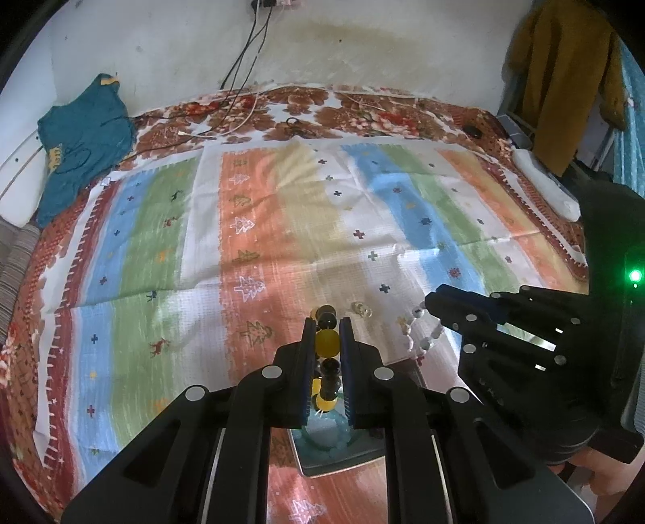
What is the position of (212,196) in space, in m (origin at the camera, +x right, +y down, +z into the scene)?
(-0.224, -0.136, 0.435)

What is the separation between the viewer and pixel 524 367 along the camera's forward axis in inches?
3.17

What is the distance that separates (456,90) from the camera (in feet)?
2.716

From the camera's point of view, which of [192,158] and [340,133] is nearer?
[192,158]

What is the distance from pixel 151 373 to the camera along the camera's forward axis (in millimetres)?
234

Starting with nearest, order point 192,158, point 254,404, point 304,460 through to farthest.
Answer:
point 254,404
point 304,460
point 192,158

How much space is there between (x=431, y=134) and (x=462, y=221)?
0.478 meters

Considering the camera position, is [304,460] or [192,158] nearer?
[304,460]

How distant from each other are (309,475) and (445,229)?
1.515 feet

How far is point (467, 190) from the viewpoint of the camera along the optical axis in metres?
0.574

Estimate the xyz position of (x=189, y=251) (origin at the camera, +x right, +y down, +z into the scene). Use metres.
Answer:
(-0.221, -0.024, 0.356)

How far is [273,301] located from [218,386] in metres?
0.136

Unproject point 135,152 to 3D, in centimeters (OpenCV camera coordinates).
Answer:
(-58.9, -34.8, 53.1)

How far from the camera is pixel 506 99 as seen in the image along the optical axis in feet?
2.729

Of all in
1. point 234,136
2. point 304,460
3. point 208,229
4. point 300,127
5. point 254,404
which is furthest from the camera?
point 300,127

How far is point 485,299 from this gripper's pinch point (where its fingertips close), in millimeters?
107

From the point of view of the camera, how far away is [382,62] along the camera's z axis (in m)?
0.716

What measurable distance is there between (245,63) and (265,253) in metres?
0.775

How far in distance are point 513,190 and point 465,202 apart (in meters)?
0.339

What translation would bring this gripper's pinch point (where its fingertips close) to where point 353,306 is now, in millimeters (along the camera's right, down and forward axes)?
(37, 21, 207)

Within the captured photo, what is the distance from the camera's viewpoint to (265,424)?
5.6 cm

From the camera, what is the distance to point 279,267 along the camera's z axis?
35.3cm

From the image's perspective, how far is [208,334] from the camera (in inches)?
11.08

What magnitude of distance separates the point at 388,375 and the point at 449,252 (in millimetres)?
395

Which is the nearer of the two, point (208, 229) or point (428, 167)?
point (208, 229)

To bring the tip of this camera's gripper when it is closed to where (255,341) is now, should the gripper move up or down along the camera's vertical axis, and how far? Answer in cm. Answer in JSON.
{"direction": "down", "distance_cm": 5.9}

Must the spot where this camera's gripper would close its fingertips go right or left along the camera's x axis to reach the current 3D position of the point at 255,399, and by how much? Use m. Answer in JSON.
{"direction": "left", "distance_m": 0.021}
